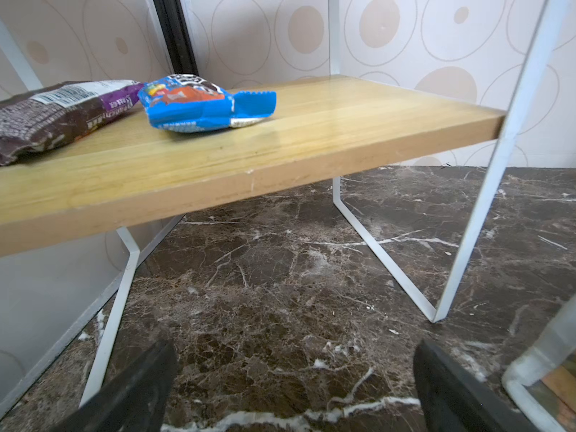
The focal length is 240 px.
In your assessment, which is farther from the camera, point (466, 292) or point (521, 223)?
point (521, 223)

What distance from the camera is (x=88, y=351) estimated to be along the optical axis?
0.221 meters

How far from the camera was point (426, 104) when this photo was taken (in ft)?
0.467

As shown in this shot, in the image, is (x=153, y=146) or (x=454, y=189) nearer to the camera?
(x=153, y=146)

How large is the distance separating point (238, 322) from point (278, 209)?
0.178 metres

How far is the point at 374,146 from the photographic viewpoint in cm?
10.4

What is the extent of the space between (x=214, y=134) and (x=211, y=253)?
20.0 cm

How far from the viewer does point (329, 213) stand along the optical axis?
0.348 meters

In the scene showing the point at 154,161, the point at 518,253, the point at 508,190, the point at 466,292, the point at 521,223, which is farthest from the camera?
the point at 508,190

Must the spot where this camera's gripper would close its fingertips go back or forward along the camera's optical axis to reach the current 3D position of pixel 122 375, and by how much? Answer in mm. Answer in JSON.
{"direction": "back", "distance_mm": 19}

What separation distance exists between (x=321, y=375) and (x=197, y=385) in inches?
3.79

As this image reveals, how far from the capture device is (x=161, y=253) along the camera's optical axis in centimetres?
31.4

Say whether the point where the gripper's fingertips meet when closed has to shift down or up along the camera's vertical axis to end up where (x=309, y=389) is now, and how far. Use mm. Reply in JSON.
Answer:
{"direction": "down", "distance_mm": 69}

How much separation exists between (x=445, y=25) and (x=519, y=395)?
42.9 cm

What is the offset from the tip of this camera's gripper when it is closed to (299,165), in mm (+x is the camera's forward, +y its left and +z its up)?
(4, -3, 70)

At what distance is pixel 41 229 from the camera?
0.271 ft

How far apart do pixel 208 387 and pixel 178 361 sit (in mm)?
37

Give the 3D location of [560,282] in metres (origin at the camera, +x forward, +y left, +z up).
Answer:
(0.225, -0.264, -0.060)

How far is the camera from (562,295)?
0.703 ft

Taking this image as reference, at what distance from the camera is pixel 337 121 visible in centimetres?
13.2

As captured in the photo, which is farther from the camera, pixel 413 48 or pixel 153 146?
pixel 413 48

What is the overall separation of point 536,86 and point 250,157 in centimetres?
13.5

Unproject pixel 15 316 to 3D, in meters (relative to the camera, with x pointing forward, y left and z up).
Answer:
(0.228, 0.251, -0.087)

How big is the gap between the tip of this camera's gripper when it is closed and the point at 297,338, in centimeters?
12.5

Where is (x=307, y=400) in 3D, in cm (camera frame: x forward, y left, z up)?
(17.2, -1.5, -12.4)

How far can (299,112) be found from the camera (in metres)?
0.156

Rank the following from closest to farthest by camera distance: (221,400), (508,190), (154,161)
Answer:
(154,161)
(221,400)
(508,190)
